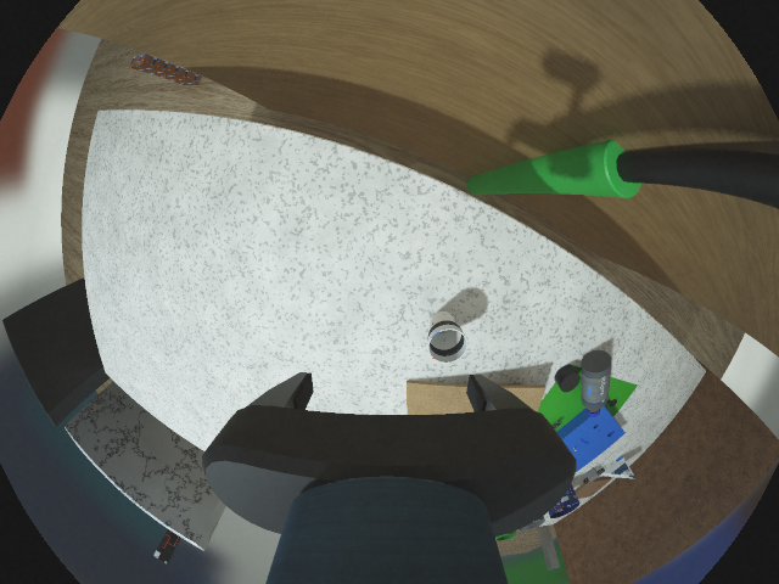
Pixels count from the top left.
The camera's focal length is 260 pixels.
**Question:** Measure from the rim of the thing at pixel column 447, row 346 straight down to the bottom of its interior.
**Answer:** Approximately 6.2 centimetres

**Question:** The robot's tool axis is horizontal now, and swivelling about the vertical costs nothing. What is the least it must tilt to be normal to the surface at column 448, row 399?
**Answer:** Approximately 80 deg

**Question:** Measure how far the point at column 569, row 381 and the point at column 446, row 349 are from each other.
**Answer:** Approximately 24.0 centimetres

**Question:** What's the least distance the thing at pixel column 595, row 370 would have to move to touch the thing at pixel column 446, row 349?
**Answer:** Approximately 23.7 centimetres

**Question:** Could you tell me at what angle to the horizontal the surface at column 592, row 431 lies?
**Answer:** Approximately 1 deg

